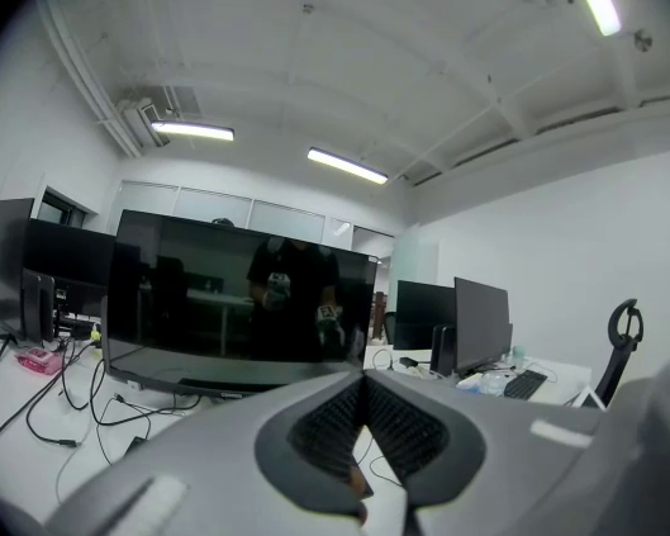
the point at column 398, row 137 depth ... 2.41 m
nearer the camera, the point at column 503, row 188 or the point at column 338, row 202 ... the point at column 503, row 188
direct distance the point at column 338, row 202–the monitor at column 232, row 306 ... 3.08 m
